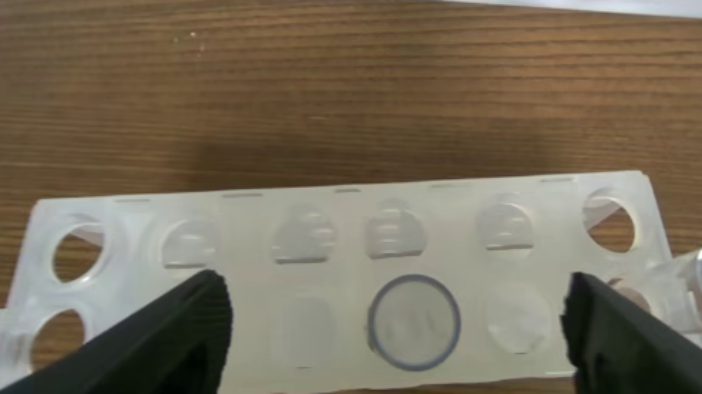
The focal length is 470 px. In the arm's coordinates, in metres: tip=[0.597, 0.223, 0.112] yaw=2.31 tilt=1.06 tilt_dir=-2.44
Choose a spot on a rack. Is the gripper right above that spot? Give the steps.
Rack: at (313, 239)
Spot straight below the gripper: (398, 316)
Gap right in the picture ≈ -0.024 m
Gap up in the picture ≈ 0.019 m
Picture right, in the arm's axes = (cos(yaw), sin(yaw)) = (cos(2.31), sin(2.31)) = (-0.674, 0.739)
Picture up, in the arm's axes = (-sin(yaw), cos(yaw)) = (-0.739, -0.674)
Move = gap right × picture right + gap up × picture up = -0.024 × (-0.674, 0.739) + 0.019 × (-0.739, -0.674) = (0.002, -0.031) m
New position = tip + move = (0.597, 0.223) + (0.002, -0.031) = (0.599, 0.192) m
Length of the move = √(0.002² + (-0.031)²) = 0.031 m
Lined up (within 0.02 m)? 0.031 ≥ 0.02, so no
